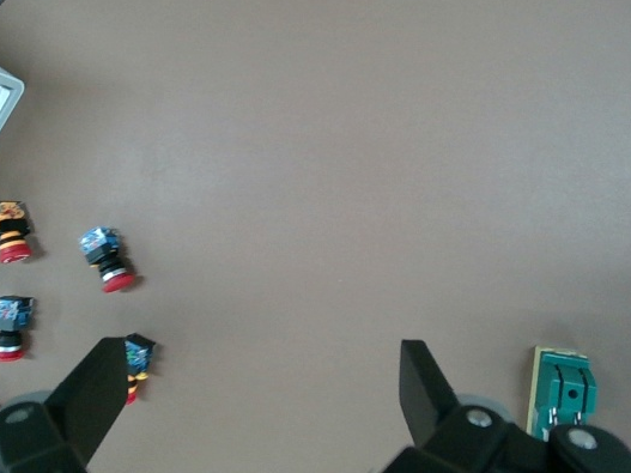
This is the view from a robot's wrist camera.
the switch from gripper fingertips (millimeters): 405
